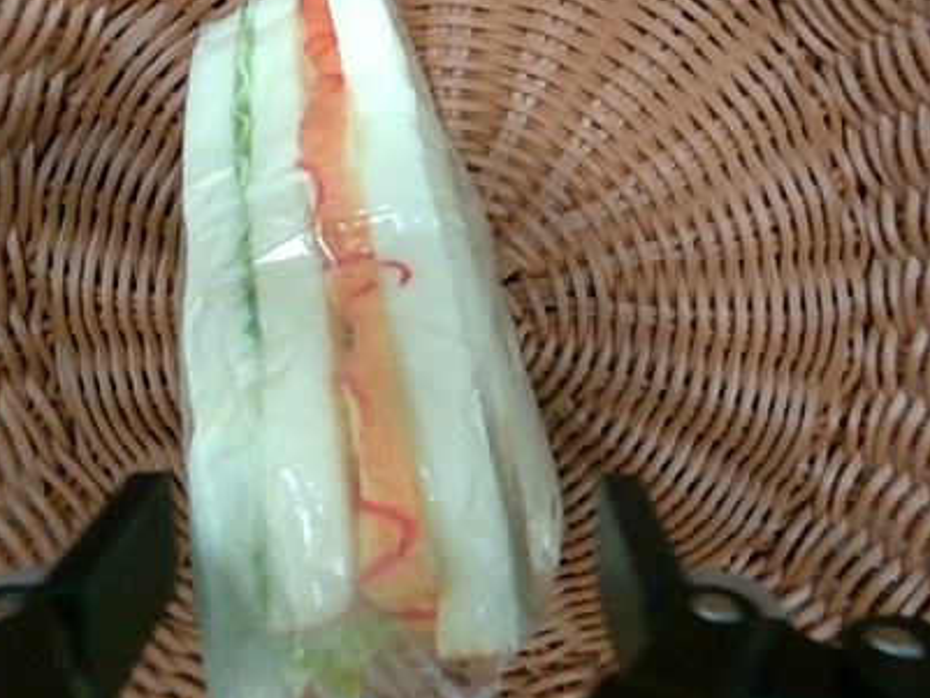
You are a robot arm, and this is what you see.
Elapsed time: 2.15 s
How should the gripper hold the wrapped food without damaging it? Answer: Gently, with light, even pressure
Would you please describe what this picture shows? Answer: A sandwich in clear plastic wrapping lies on a brown woven wicker surface, with two dark gripper jaws visible at the lower left and right.
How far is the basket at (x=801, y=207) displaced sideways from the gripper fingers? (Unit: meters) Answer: right: 0.10
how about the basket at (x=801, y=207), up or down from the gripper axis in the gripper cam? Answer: up
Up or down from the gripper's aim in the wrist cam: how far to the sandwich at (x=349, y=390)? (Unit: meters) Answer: up: 0.03
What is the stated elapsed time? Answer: The stated elapsed time is 2.15 seconds.
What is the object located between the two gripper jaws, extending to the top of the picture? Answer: A wrapped sandwich
